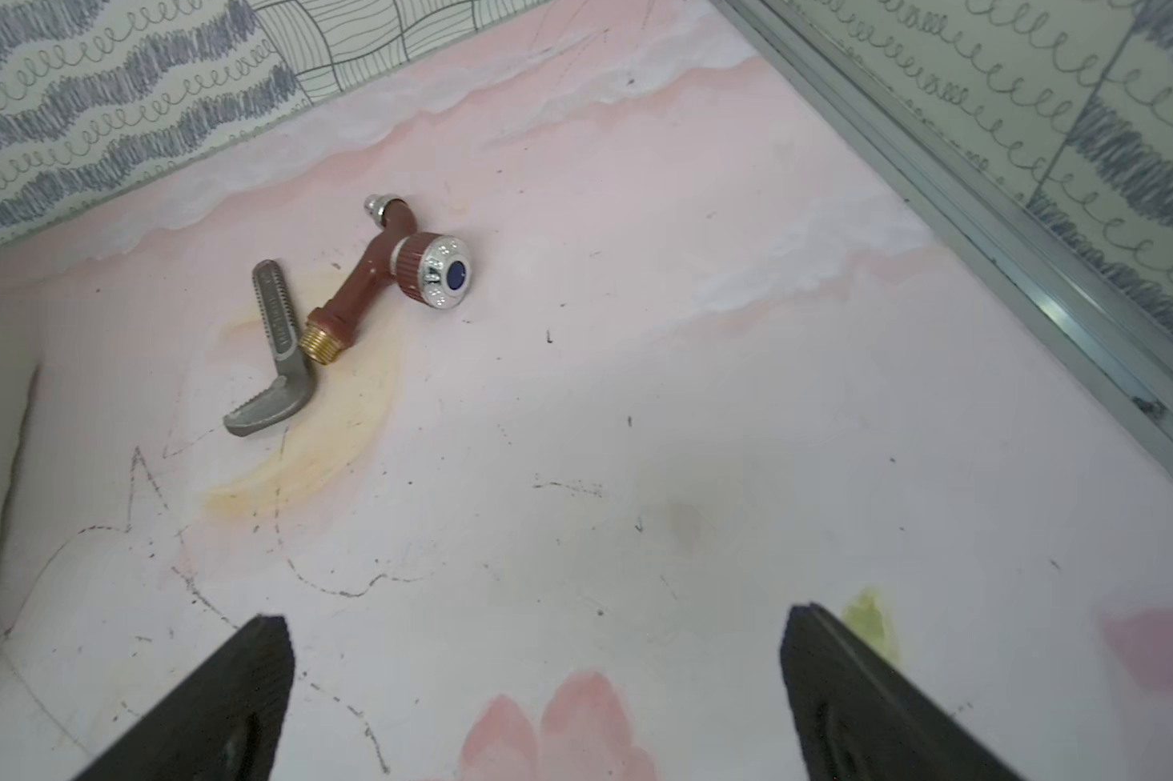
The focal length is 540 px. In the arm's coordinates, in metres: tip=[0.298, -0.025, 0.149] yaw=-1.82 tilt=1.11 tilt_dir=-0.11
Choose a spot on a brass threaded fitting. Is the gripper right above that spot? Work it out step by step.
Brass threaded fitting: at (316, 342)
Spot straight below the gripper: (621, 699)
Offset right in the image ≈ -0.151 m
Offset up in the image ≈ 0.155 m
Image right, in the arm's axes = (cos(yaw), sin(yaw)) = (cos(-1.82), sin(-1.82)) = (-0.247, -0.969)
Image up, in the arm's axes = (-sin(yaw), cos(yaw)) = (0.969, -0.247)
Move = offset right × image right + offset up × image up = -0.151 × (-0.247, -0.969) + 0.155 × (0.969, -0.247) = (0.187, 0.108) m
Goal = tip + move = (0.298, -0.025) + (0.187, 0.108) = (0.485, 0.083) m
Distance to move = √(0.187² + 0.108²) = 0.216 m
Lined up (within 0.02 m)? 0.216 ≥ 0.02, so no
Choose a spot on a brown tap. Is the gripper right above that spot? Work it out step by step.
Brown tap: at (412, 258)
Spot straight below the gripper: (621, 699)
Offset right in the image ≈ -0.090 m
Offset up in the image ≈ 0.183 m
Image right, in the arm's axes = (cos(yaw), sin(yaw)) = (cos(-1.82), sin(-1.82)) = (-0.247, -0.969)
Image up, in the arm's axes = (-sin(yaw), cos(yaw)) = (0.969, -0.247)
Move = offset right × image right + offset up × image up = -0.090 × (-0.247, -0.969) + 0.183 × (0.969, -0.247) = (0.200, 0.042) m
Goal = tip + move = (0.298, -0.025) + (0.200, 0.042) = (0.498, 0.017) m
Distance to move = √(0.200² + 0.042²) = 0.204 m
Lined up (within 0.02 m)? 0.204 ≥ 0.02, so no
